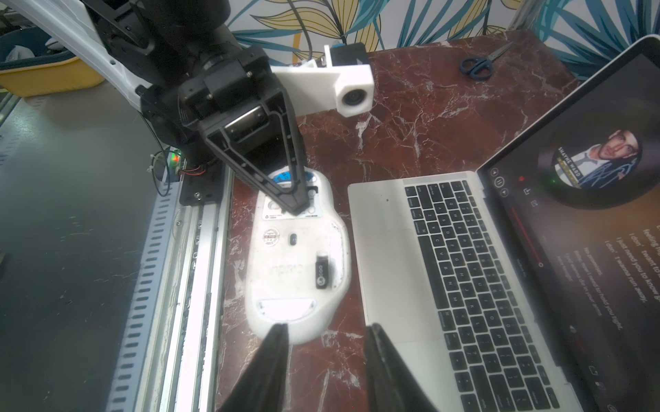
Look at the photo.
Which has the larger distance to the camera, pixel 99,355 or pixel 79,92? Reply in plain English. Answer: My answer is pixel 79,92.
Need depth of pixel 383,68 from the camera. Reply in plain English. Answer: Somewhere near 21.1 in.
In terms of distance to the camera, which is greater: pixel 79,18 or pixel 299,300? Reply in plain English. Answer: Farther: pixel 79,18
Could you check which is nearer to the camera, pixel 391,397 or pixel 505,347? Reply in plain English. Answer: Going with pixel 391,397.
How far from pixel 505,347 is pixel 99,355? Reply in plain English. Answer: Approximately 20.4 in.
